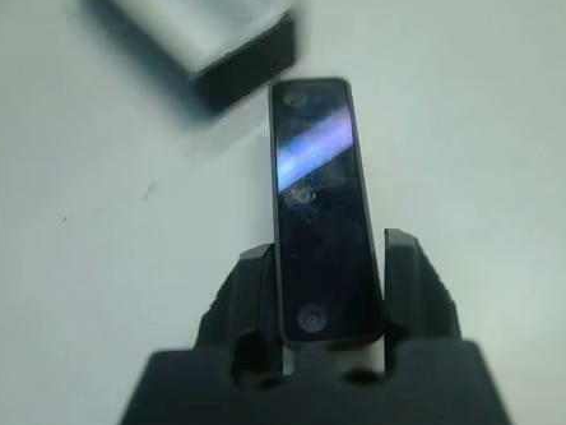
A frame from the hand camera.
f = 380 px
The difference in camera distance, the spot at pixel (x=161, y=183) minus the spot at pixel (x=485, y=262), is 34 mm.
The difference in camera distance, the spot at pixel (x=102, y=106) minus the spot at pixel (x=543, y=351), is 77 mm.
Seen from the camera, the spot at pixel (x=403, y=204) lies at a depth of 143 mm.
From the look of it, the spot at pixel (x=240, y=213) is 150 mm from the camera.
In this image, the depth of the spot at pixel (x=406, y=119) is roughly 163 mm.
The spot at pixel (x=161, y=183) and the spot at pixel (x=543, y=351) sit about 152 mm from each other.
